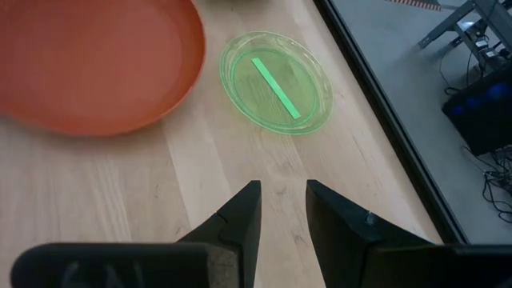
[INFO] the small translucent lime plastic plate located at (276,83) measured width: 16.4 cm.
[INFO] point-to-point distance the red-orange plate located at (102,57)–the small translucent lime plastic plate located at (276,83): 20.0 cm.
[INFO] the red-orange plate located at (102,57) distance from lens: 26.5 cm.
